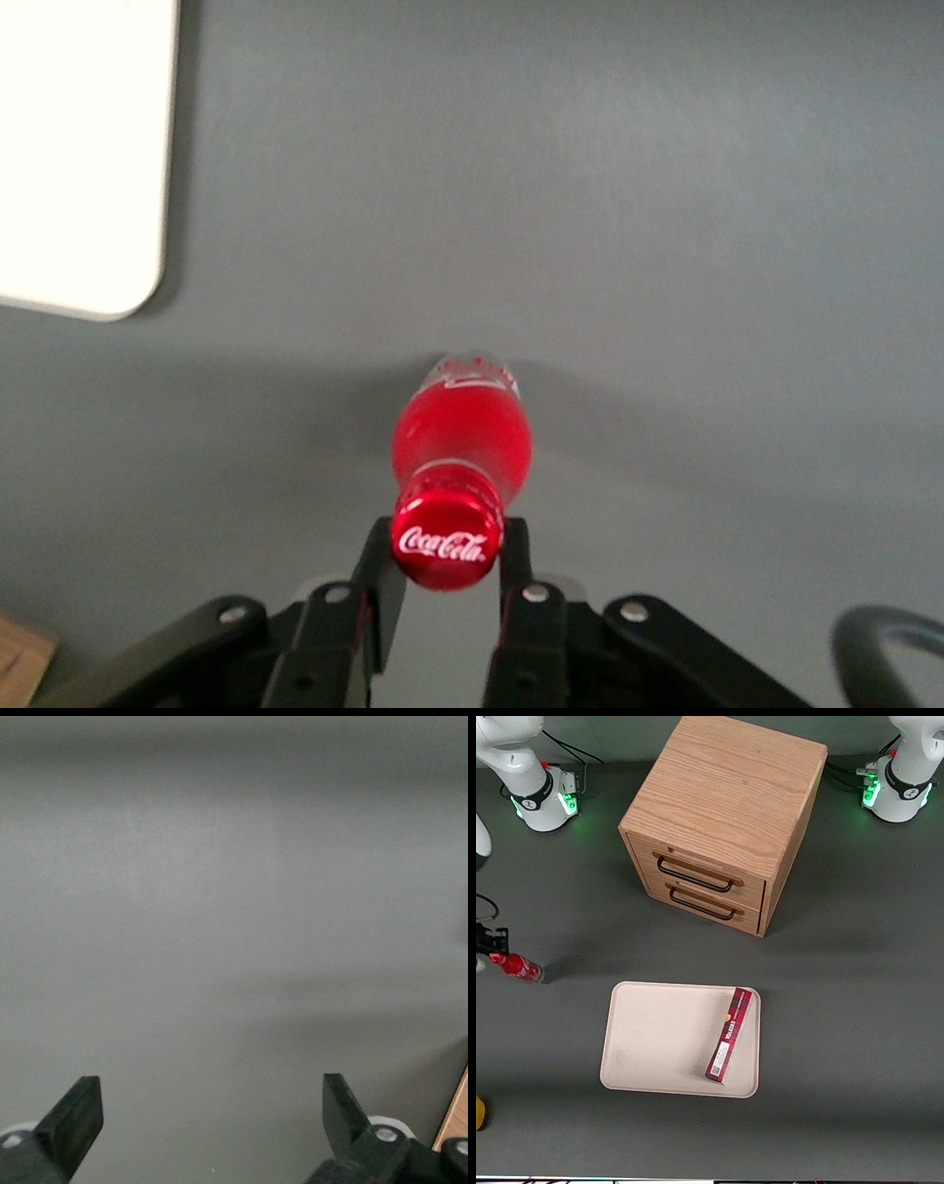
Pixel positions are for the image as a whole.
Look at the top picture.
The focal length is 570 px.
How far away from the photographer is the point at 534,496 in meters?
0.364

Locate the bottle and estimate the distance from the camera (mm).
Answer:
(455, 459), 151 mm

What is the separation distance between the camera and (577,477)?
36.1 cm

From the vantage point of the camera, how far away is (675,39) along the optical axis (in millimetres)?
318

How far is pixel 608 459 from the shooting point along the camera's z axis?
359 millimetres

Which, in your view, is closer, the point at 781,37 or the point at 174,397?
the point at 781,37

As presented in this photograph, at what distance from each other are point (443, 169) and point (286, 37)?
0.117 metres

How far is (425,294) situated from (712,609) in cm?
28.3

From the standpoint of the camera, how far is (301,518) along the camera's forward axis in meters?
0.372

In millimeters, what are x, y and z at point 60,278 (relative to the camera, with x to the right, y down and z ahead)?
(-258, -47, 347)

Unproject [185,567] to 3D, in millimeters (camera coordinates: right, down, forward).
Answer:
(-198, 144, 381)

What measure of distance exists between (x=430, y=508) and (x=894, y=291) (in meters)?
0.341

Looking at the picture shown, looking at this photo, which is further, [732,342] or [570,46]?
[732,342]

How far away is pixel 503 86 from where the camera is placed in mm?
324

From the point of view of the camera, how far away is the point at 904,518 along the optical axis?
363mm

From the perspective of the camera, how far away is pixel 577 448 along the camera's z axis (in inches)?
14.10

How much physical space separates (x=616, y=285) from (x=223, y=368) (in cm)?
24.8
